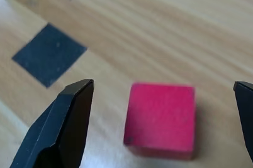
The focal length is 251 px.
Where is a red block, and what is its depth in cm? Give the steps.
Position in the image: (160, 118)
Edges: (126, 118), (194, 123)
Size in the image = sqrt((194 - 126)^2 + (123 - 118)^2) = 68 px
Physical size: about 3.9 cm
Depth = focal length * physical size / size in the image = 251 * 3.9 / 68 = 14.4 cm
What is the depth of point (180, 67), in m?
0.201
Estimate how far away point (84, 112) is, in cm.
11.2
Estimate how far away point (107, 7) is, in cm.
25.0
